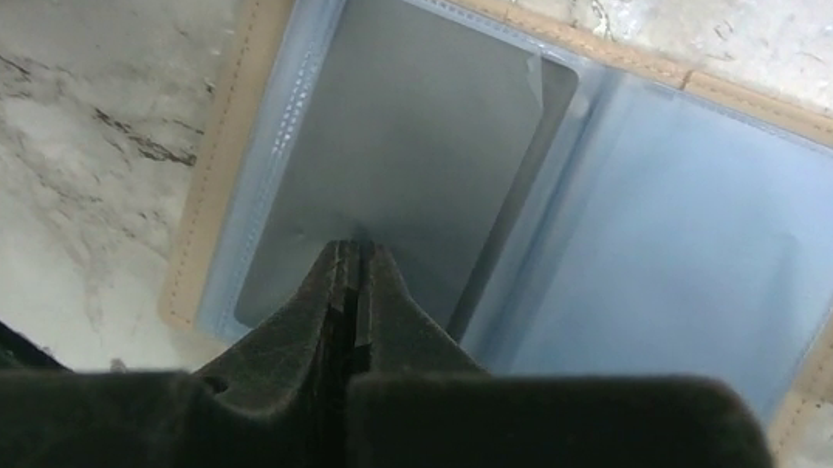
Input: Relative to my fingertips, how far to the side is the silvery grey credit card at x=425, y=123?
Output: right: 1.4 cm
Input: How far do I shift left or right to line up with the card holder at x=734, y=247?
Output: right: 8.7 cm
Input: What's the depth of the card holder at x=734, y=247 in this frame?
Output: approx. 15.7 cm
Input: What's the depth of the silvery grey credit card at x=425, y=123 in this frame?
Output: approx. 16.1 cm
